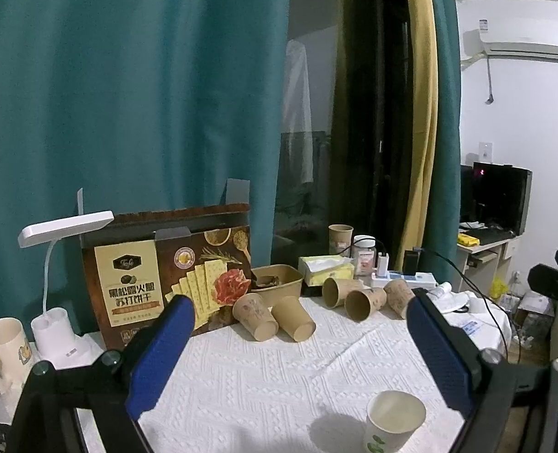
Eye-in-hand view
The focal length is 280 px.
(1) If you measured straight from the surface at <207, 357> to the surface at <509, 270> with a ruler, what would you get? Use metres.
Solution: ~2.34m
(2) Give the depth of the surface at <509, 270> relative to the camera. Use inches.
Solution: ~67in
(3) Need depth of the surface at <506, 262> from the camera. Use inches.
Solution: ~61in
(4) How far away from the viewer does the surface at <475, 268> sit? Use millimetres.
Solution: ~1325mm
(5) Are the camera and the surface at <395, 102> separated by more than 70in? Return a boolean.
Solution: false
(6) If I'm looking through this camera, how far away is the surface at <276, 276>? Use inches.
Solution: ~30in
